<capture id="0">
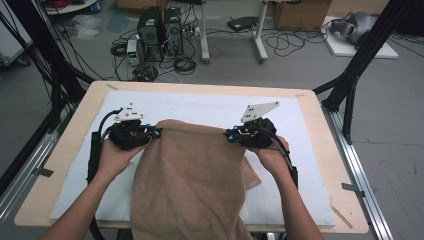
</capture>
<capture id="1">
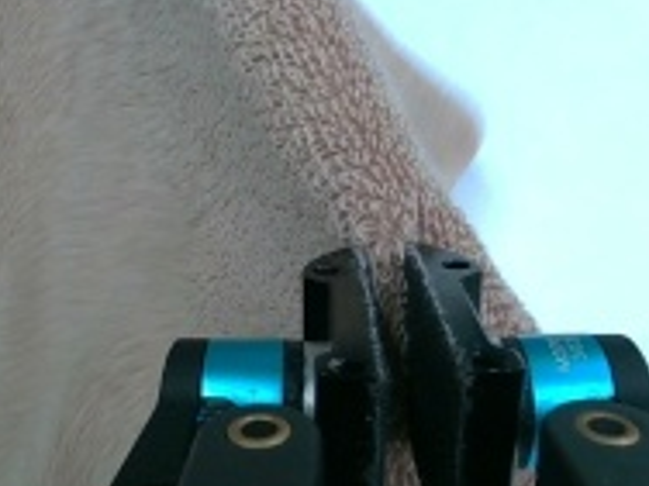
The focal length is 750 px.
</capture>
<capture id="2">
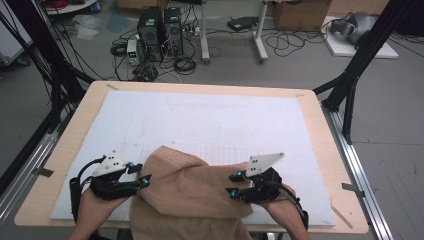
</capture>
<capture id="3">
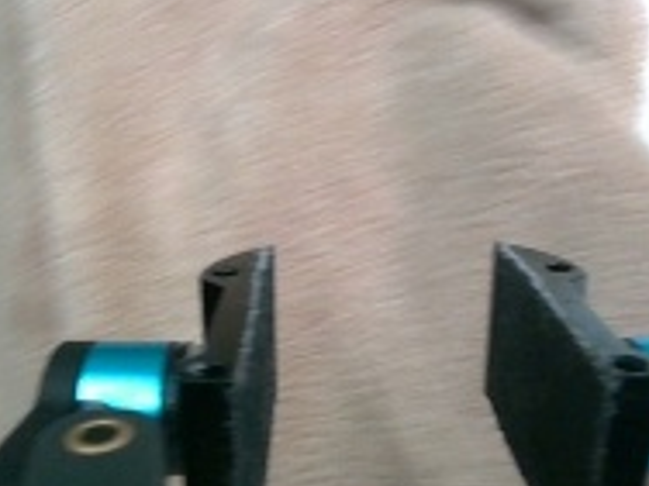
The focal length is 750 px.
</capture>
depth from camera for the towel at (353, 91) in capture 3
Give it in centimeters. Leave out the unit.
22.8
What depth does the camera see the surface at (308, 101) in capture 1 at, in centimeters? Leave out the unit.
15.2
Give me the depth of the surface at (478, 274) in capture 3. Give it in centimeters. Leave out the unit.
19.8
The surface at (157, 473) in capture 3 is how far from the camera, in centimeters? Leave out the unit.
6.3
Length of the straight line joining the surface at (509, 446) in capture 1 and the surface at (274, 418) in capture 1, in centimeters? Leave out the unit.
2.7
